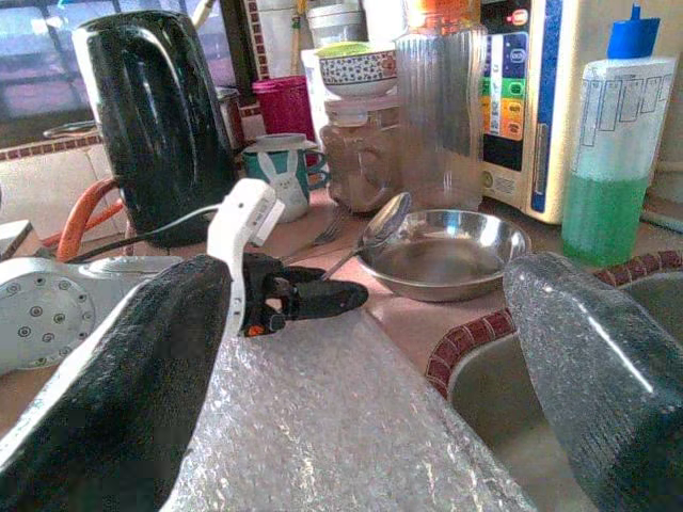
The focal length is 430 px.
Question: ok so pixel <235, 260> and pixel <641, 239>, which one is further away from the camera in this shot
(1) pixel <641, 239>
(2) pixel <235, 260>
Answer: (1)

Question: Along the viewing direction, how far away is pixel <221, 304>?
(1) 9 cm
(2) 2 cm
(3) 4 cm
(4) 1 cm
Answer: (1)

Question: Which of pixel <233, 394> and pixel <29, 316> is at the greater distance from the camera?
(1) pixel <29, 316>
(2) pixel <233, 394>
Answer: (2)

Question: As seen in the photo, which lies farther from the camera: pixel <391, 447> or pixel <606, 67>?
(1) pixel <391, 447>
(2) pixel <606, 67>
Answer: (2)

